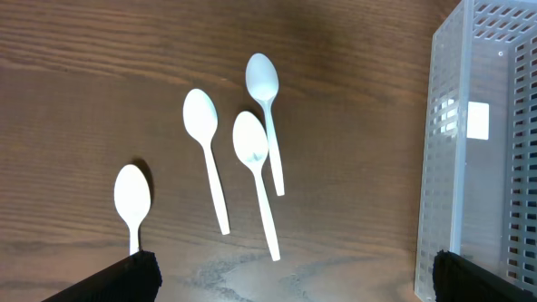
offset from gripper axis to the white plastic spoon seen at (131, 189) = Left 17.7 cm, then down 9.5 cm.
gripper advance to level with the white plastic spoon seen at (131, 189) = 20.7 cm.
